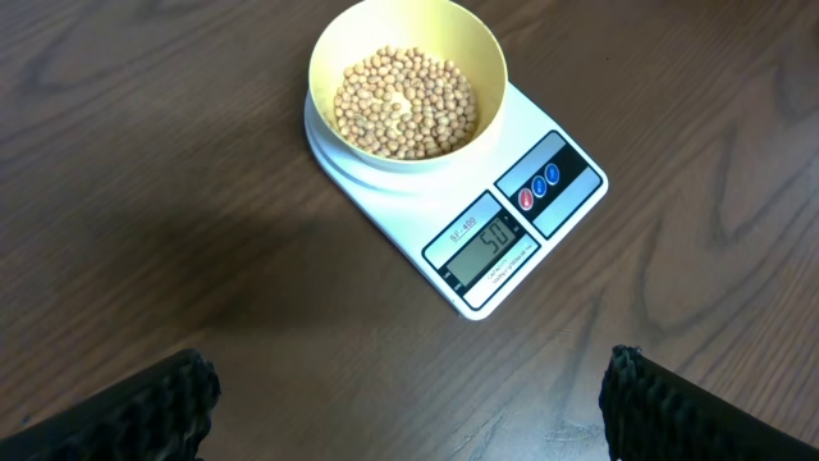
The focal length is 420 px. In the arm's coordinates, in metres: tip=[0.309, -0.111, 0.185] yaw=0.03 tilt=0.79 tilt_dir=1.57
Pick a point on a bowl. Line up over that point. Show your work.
Bowl: pixel (430, 24)
Spot straight below the gripper: (401, 376)
Error right in the image ~ 0.016 m
Error up in the image ~ 0.232 m
Image right, in the arm's axes = (cos(yaw), sin(yaw)) = (cos(0.03), sin(0.03)) = (1.000, 0.030)
Image up, in the arm's axes = (-sin(yaw), cos(yaw)) = (-0.030, 1.000)
Move = error right * image right + error up * image up = 0.016 * (1.000, 0.030) + 0.232 * (-0.030, 1.000) = (0.009, 0.232) m
Target = tip + move = (0.309, -0.111) + (0.009, 0.232) = (0.318, 0.121) m
Length of the move = sqrt(0.009**2 + 0.232**2) = 0.232 m
Lined up before the move (within 0.02 m)? 0.232 >= 0.02, so no
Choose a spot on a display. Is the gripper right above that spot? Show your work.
Display: pixel (488, 245)
Spot straight below the gripper: (401, 376)
Error right in the image ~ 0.058 m
Error up in the image ~ 0.085 m
Image right, in the arm's axes = (cos(yaw), sin(yaw)) = (cos(0.03), sin(0.03)) = (1.000, 0.030)
Image up, in the arm's axes = (-sin(yaw), cos(yaw)) = (-0.030, 1.000)
Move = error right * image right + error up * image up = 0.058 * (1.000, 0.030) + 0.085 * (-0.030, 1.000) = (0.055, 0.087) m
Target = tip + move = (0.309, -0.111) + (0.055, 0.087) = (0.364, -0.024) m
Length of the move = sqrt(0.055**2 + 0.087**2) = 0.103 m
Lined up (within 0.02 m)? 0.103 >= 0.02, so no
